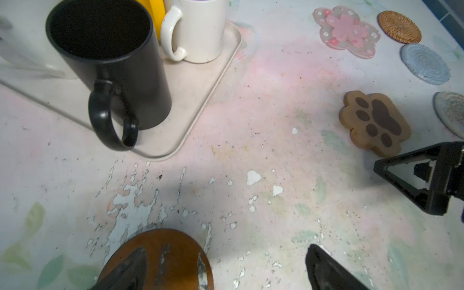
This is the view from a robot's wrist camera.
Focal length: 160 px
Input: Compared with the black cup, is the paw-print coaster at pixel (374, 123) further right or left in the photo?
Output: Right.
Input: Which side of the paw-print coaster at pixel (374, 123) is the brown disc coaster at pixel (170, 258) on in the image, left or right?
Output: Left.
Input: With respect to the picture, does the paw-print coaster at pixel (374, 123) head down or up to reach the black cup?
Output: Up.
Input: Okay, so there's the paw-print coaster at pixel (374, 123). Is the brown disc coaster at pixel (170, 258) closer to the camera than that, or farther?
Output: Closer.
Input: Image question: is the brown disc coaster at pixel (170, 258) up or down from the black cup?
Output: Down.
